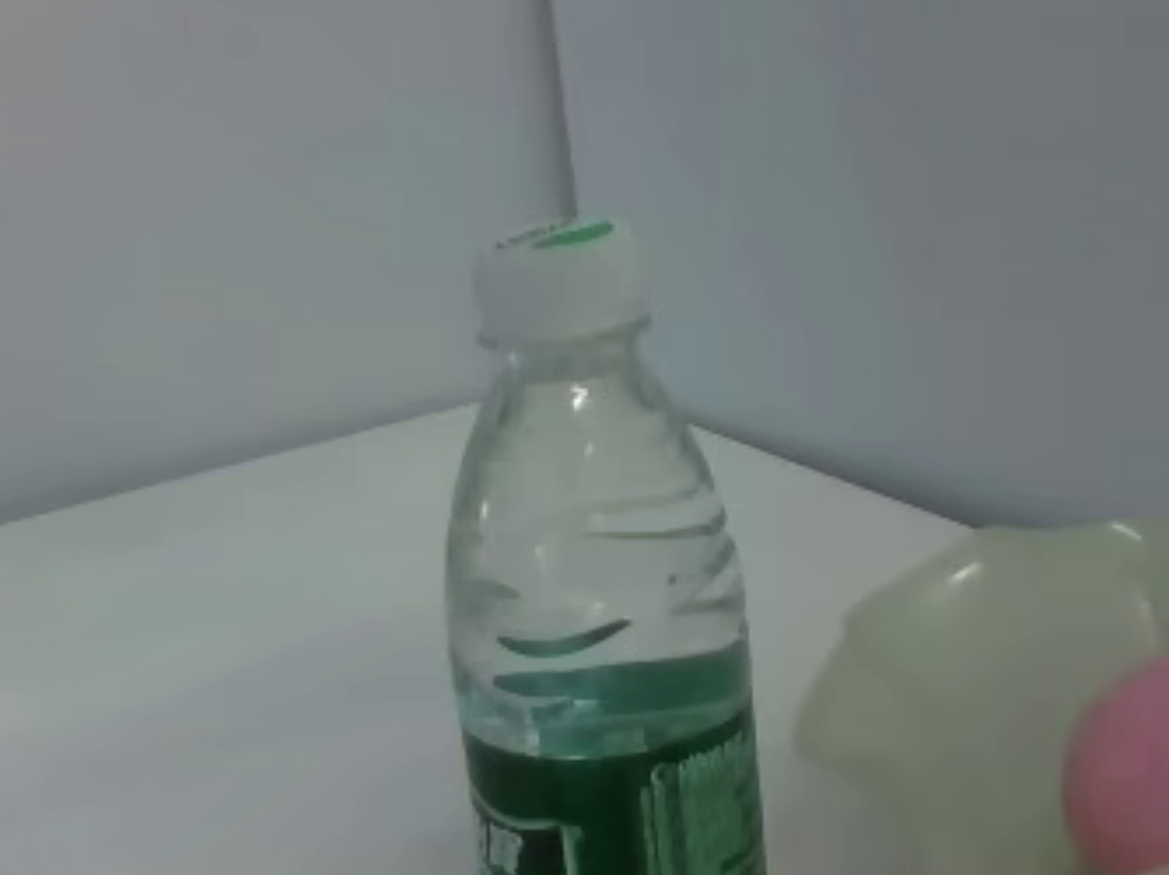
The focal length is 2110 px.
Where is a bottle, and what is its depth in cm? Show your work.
Position in the image: (614, 701)
Edges: (453, 678), (746, 652)
Apparent size = √((746 - 453)² + (678 - 652)²) = 294 px
Real size ≈ 5.8 cm
Distance = focal length · real size / apparent size = 2110 · 5.8 / 294 = 41.6 cm
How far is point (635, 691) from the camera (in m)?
0.403
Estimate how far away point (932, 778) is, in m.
0.486
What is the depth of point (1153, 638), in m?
0.545
